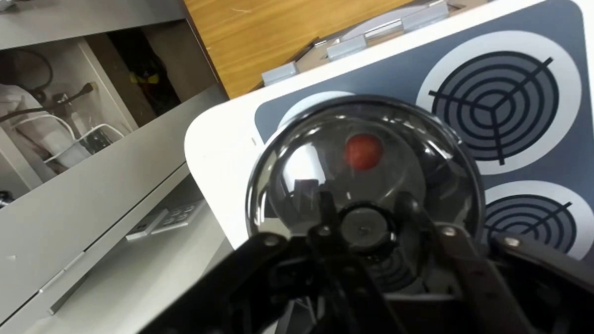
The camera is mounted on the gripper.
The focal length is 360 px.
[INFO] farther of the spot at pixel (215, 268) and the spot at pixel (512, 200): The spot at pixel (512, 200).
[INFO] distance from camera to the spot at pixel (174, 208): 988 millimeters.
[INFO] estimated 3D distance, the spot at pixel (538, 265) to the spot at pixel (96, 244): 601 millimeters.
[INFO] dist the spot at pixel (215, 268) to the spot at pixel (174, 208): 938 millimeters.
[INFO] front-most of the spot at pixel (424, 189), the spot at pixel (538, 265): The spot at pixel (538, 265).
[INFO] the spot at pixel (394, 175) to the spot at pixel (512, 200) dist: 207 millimeters.
